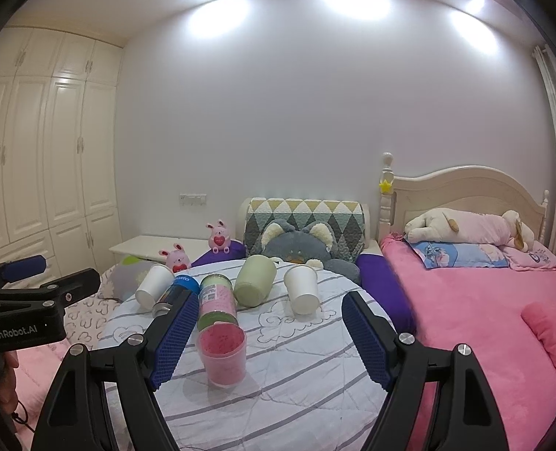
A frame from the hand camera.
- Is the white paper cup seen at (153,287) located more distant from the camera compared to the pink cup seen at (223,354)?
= yes
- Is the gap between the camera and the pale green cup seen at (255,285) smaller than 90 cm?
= yes
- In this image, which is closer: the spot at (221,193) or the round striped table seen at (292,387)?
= round striped table seen at (292,387)
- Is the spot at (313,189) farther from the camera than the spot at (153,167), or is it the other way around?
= spot at (153,167)
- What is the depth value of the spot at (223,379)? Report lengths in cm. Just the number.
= 23.1
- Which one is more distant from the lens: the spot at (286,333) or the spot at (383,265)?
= spot at (383,265)
